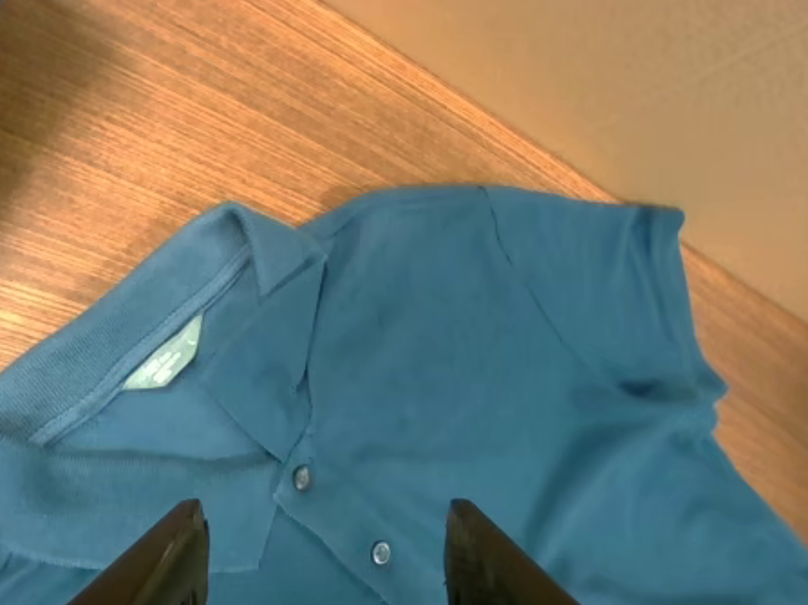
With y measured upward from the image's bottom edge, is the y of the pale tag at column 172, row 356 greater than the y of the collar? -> Yes.
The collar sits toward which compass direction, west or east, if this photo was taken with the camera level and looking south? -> East.
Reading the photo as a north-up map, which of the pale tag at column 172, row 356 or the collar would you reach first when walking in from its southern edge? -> The collar.
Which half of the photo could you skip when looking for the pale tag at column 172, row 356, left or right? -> Right.
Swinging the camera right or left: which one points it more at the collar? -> Left.
